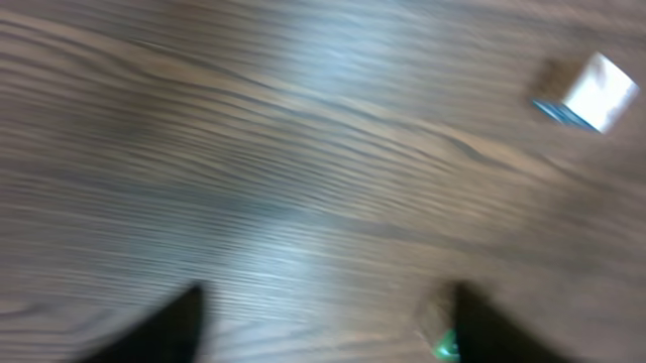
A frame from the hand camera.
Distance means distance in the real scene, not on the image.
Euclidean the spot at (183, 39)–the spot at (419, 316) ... 245 millimetres
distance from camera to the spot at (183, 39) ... 162 millimetres
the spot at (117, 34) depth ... 156 millimetres
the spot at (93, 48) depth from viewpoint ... 156 millimetres
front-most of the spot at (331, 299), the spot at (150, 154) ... the spot at (150, 154)
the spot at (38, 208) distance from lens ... 178 millimetres
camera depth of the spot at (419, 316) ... 254 millimetres
